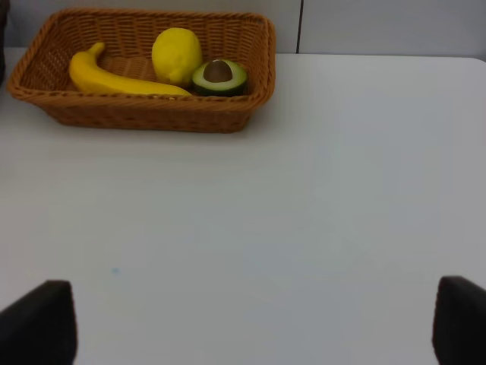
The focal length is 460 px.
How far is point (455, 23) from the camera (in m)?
0.634
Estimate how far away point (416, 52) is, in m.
0.667
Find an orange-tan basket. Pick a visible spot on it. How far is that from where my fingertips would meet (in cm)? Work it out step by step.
Where the fingertips would meet: pixel (259, 303), depth ~ 12.0 cm
Orange-tan basket: pixel (145, 114), depth ~ 51.5 cm
Forward = object depth - fingertip depth = 51.5 - 12.0 = 39.5 cm
Right of the fingertips ~ -11.3 cm
Down from the fingertips ~ -11.0 cm
Total distance = sqrt(forward**2 + right**2 + down**2) = sqrt(39.5**2 + (-11.3)**2 + (-11.0)**2) = 42.5 cm
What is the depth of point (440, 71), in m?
0.641
